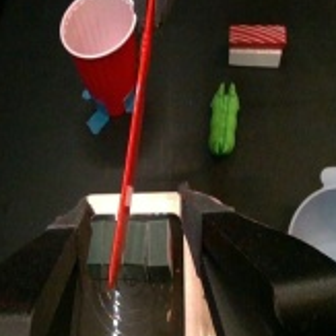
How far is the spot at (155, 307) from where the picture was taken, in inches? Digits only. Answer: 12.9
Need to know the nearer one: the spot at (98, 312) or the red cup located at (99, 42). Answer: spot at (98, 312)
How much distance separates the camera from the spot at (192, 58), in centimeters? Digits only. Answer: 49.7
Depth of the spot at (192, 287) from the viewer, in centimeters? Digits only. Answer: 33.1
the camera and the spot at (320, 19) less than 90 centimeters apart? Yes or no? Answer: Yes.
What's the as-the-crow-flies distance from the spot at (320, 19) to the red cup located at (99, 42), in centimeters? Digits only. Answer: 32.7
